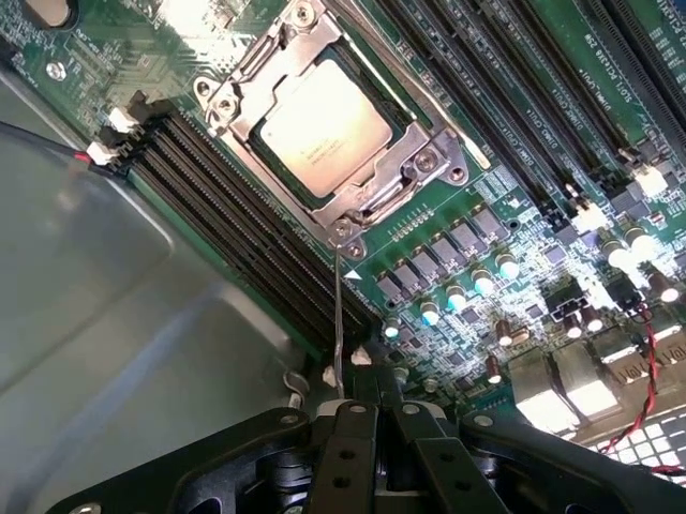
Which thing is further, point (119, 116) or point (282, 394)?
point (282, 394)

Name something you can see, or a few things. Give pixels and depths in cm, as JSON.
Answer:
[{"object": "cpu", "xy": [324, 127], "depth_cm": 16.6}, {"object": "thin metal rod", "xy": [338, 311], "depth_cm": 20.6}]

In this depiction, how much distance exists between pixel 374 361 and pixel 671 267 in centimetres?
13.7

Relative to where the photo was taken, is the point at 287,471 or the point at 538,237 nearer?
the point at 287,471

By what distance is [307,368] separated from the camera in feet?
0.75

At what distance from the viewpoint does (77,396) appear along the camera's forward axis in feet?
0.45

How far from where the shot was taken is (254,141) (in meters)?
0.18

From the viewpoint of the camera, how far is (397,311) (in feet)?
0.68

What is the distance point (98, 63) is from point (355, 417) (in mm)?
183

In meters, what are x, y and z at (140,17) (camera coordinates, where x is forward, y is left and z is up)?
(0.169, 0.082, 0.099)

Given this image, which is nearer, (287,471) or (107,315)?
(287,471)

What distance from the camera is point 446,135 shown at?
6.29 inches

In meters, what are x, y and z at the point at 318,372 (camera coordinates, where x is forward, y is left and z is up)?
(0.230, 0.013, -0.060)

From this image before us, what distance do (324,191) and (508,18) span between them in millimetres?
91

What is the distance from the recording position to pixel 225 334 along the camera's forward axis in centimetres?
20.4

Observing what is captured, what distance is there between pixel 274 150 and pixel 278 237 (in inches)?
1.72

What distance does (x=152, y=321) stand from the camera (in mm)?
176

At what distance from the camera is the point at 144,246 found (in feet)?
0.64
